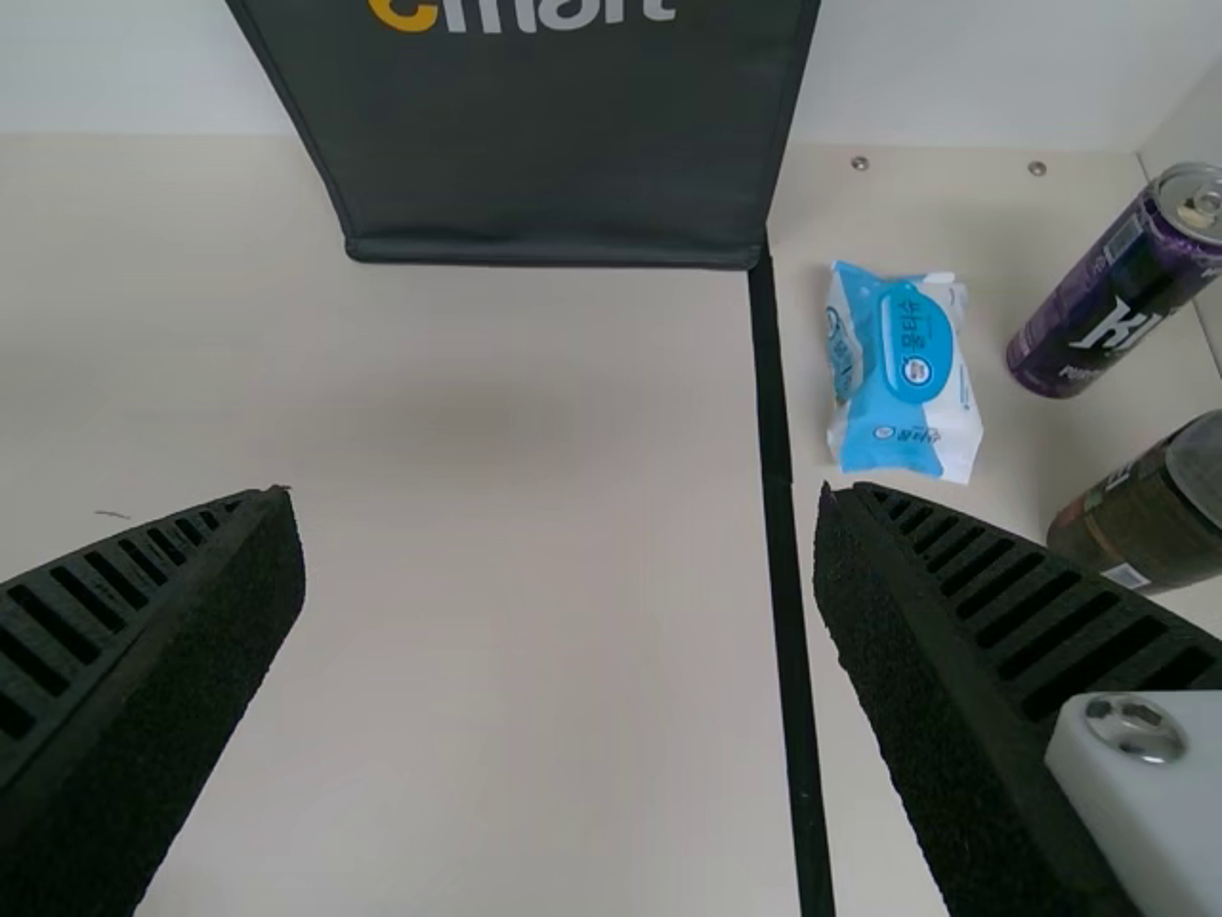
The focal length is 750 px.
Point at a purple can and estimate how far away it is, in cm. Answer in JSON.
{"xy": [1156, 256], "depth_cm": 38.7}
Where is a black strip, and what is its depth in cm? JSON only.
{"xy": [766, 306], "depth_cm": 53.1}
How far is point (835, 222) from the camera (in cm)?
56.5
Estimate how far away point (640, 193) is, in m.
0.488
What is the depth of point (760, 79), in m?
0.411
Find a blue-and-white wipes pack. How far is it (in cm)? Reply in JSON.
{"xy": [905, 402], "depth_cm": 44.0}
